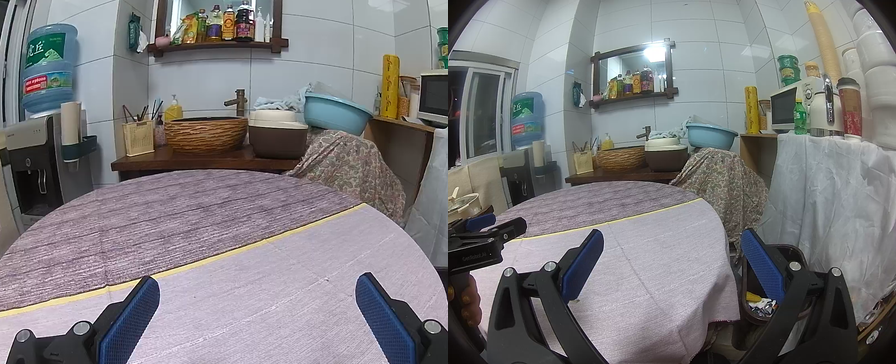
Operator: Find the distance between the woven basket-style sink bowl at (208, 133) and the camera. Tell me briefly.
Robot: Maybe 95.8 cm.
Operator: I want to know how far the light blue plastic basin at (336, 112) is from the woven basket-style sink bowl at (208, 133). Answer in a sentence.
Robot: It's about 53.4 cm.
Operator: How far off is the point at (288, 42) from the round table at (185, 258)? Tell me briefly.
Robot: ~128.7 cm
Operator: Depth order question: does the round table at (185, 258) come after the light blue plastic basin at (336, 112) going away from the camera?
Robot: No
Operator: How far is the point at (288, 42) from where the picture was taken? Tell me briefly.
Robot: Depth: 117.6 cm.
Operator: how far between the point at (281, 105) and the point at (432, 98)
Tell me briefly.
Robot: Around 68.3 cm.
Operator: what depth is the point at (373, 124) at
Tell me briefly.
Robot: Close to 122.7 cm.
